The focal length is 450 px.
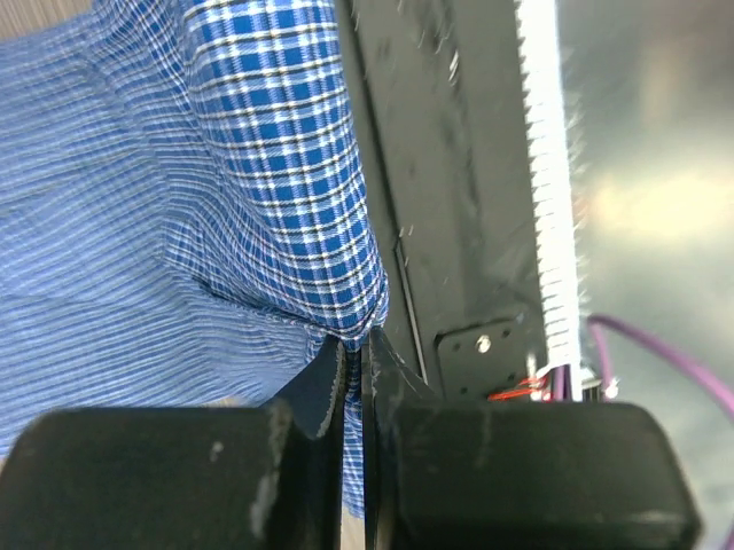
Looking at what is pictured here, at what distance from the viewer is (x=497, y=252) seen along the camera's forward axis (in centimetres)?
33.5

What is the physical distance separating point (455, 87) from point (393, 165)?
6.5 centimetres

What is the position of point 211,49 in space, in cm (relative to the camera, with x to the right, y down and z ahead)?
(-4.0, -5.8, 11.4)

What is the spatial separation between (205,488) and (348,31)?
0.997 ft

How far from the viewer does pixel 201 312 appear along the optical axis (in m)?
0.299

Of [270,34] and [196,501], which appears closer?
[196,501]

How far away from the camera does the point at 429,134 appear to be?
0.306 meters

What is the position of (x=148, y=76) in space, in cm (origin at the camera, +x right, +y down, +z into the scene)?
(-12.2, -11.2, 24.8)

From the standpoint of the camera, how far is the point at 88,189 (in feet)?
0.910

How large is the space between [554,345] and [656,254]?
4.23 inches

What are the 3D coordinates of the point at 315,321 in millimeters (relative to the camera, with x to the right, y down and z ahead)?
(-16, 14, 140)

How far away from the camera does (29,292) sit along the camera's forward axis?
0.292m

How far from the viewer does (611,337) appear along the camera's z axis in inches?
14.58

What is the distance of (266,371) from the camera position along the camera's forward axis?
0.298m

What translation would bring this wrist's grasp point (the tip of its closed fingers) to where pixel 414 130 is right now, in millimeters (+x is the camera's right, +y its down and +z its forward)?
(35, -118, 154)

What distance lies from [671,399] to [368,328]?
0.390 metres

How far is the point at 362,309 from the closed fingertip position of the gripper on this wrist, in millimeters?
16

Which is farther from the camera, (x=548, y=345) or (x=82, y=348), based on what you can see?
(x=548, y=345)

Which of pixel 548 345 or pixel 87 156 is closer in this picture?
pixel 87 156

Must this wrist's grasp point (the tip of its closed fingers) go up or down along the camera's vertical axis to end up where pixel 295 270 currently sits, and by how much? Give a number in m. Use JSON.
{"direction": "up", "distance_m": 0.020}

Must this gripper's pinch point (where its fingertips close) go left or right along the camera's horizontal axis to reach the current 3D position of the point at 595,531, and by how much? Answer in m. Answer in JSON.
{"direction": "right", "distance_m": 0.018}

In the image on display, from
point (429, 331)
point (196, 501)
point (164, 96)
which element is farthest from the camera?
point (429, 331)

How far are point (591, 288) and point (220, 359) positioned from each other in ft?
0.938

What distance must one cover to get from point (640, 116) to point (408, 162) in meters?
0.172

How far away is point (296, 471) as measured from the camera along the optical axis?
3.9 centimetres

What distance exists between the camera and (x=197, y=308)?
0.981ft

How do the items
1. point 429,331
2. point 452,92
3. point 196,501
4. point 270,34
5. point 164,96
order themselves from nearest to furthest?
point 196,501, point 270,34, point 164,96, point 452,92, point 429,331
